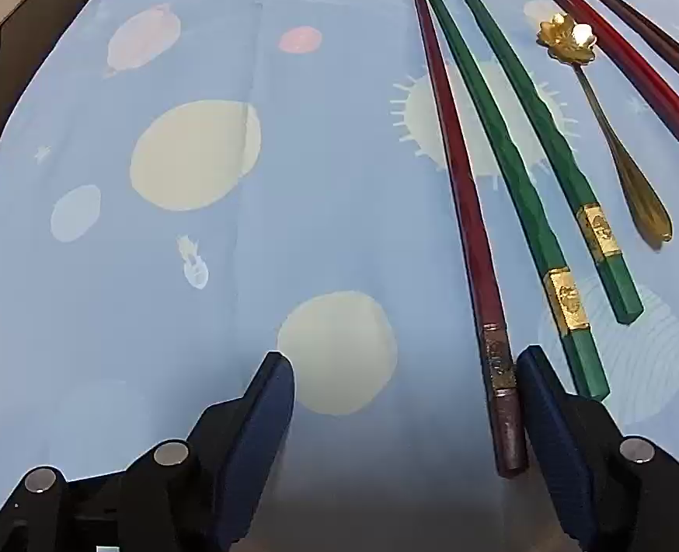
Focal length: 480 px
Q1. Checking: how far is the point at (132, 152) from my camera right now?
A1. 6.8 in

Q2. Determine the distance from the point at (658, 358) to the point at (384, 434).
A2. 3.2 in

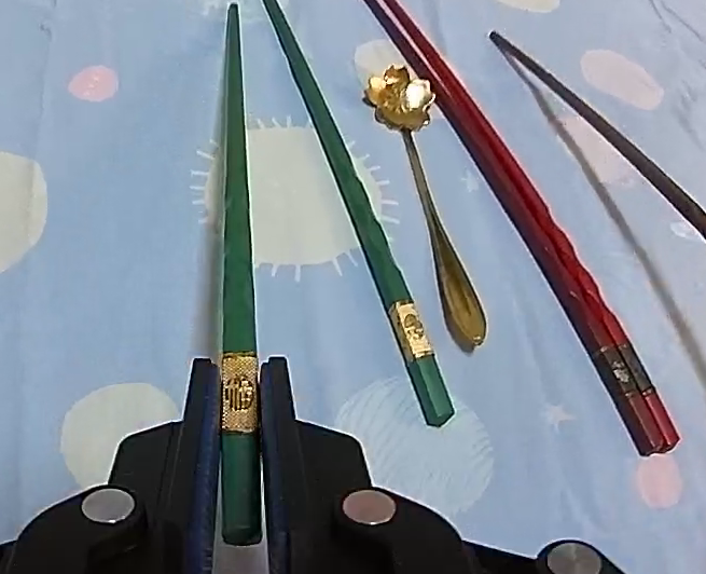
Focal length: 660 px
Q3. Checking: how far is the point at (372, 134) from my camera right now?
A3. 9.8 in

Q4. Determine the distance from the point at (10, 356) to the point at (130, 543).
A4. 4.9 in

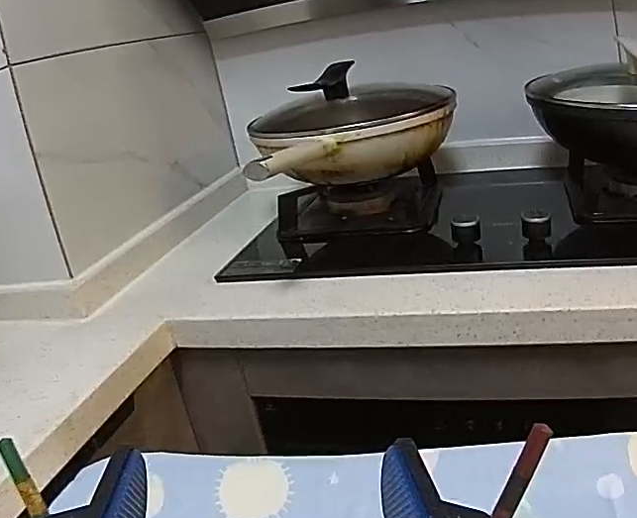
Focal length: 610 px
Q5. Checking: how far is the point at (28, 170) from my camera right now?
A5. 29.1 in

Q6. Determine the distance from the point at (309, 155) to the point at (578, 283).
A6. 14.9 in

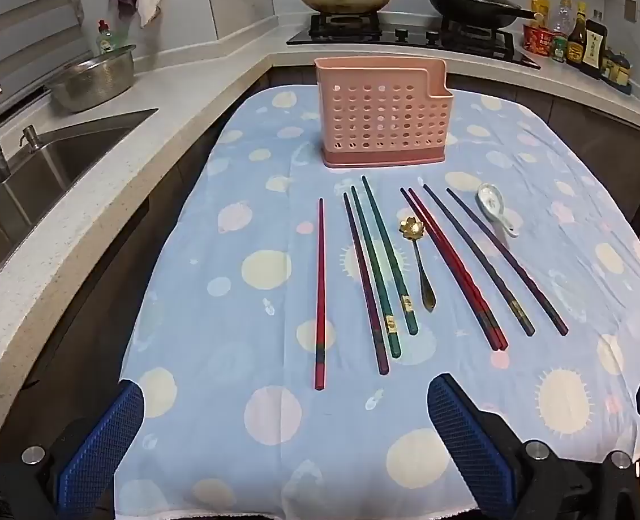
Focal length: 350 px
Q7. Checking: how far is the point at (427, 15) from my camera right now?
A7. 43.4 in

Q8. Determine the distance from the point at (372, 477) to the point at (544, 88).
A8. 39.0 in

